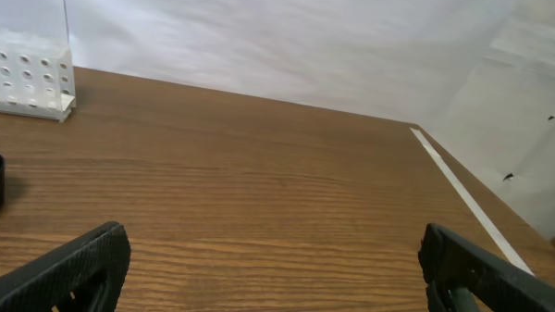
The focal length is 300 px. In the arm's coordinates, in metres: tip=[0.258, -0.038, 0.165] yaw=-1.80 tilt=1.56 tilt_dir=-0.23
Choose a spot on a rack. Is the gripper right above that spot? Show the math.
Rack: at (25, 81)
Spot straight below the gripper: below the image
Gap right in the image ≈ -0.296 m
Gap up in the image ≈ 0.285 m
Image right, in the arm's axes = (cos(yaw), sin(yaw)) = (cos(-1.80), sin(-1.80)) = (-0.227, -0.974)
Image up, in the arm's axes = (-sin(yaw), cos(yaw)) = (0.974, -0.227)
Move = gap right · image right + gap up · image up = -0.296 · (-0.227, -0.974) + 0.285 · (0.974, -0.227) = (0.345, 0.224) m
New position = tip + move = (0.258, -0.038) + (0.345, 0.224) = (0.603, 0.186) m
Distance to move = √(0.345² + 0.224²) = 0.411 m
Lined up (within 0.02 m)? 0.411 ≥ 0.02, so no
